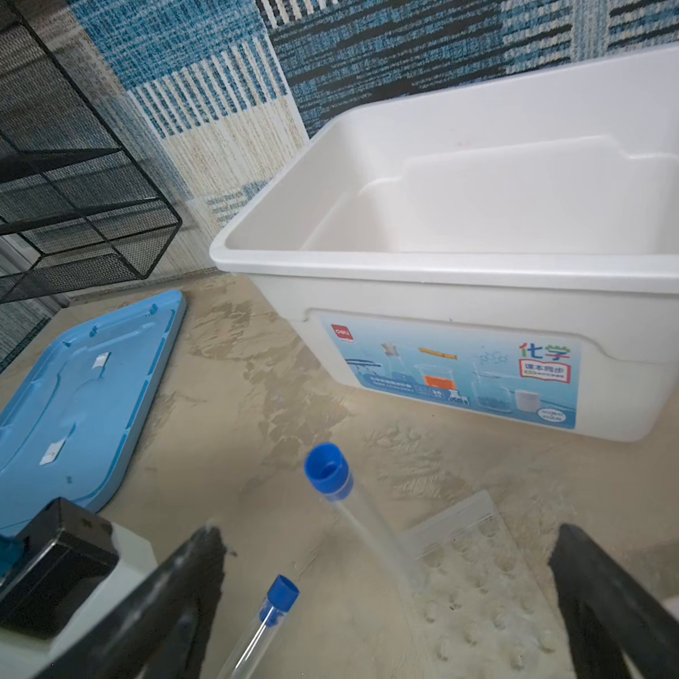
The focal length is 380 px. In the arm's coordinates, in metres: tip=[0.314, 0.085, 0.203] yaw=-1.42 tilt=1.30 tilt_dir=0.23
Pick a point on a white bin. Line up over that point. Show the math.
White bin: pixel (422, 234)
Where the gripper would land: (483, 676)
Error right in the image ~ 0.008 m, ignoring height (the point only appears left of the landing spot because of the viewpoint)
Error up in the image ~ 0.363 m
Image right, in the arm's axes = (cos(yaw), sin(yaw)) = (cos(-1.42), sin(-1.42)) = (0.150, -0.989)
Image up, in the arm's axes = (-sin(yaw), cos(yaw)) = (0.989, 0.150)
Move = error right * image right + error up * image up = 0.008 * (0.150, -0.989) + 0.363 * (0.989, 0.150) = (0.360, 0.047) m
New position = tip + move = (0.314, 0.085) + (0.360, 0.047) = (0.674, 0.132) m
Length of the move = sqrt(0.360**2 + 0.047**2) = 0.363 m
Already lined up (within 0.02 m)? 0.363 >= 0.02, so no
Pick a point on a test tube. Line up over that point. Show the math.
Test tube: pixel (329, 472)
Where the gripper would land: (483, 676)
Error right in the image ~ -0.031 m
Error up in the image ~ 0.039 m
Image right, in the arm's axes = (cos(yaw), sin(yaw)) = (cos(-1.42), sin(-1.42)) = (0.150, -0.989)
Image up, in the arm's axes = (-sin(yaw), cos(yaw)) = (0.989, 0.150)
Move = error right * image right + error up * image up = -0.031 * (0.150, -0.989) + 0.039 * (0.989, 0.150) = (0.034, 0.037) m
New position = tip + move = (0.314, 0.085) + (0.034, 0.037) = (0.348, 0.122) m
Length of the move = sqrt(0.034**2 + 0.037**2) = 0.050 m
Already lined up (within 0.02 m)? 0.050 >= 0.02, so no
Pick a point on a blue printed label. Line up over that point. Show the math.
Blue printed label: pixel (502, 373)
Where the gripper would land: (483, 676)
Error right in the image ~ 0.049 m
Error up in the image ~ 0.133 m
Image right, in the arm's axes = (cos(yaw), sin(yaw)) = (cos(-1.42), sin(-1.42)) = (0.150, -0.989)
Image up, in the arm's axes = (-sin(yaw), cos(yaw)) = (0.989, 0.150)
Move = error right * image right + error up * image up = 0.049 * (0.150, -0.989) + 0.133 * (0.989, 0.150) = (0.139, -0.029) m
New position = tip + move = (0.314, 0.085) + (0.139, -0.029) = (0.453, 0.056) m
Length of the move = sqrt(0.139**2 + (-0.029)**2) = 0.142 m
Already lined up (within 0.02 m)? 0.142 >= 0.02, so no
